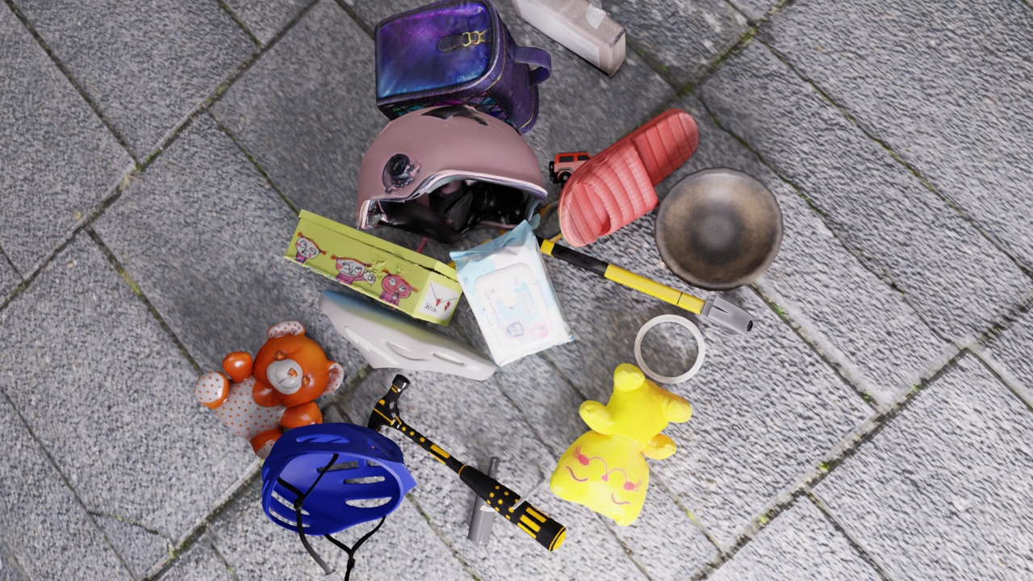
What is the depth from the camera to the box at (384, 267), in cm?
101.0
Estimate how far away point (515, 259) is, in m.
1.04
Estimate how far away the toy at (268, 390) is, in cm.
103.8
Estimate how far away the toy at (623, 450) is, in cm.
95.8
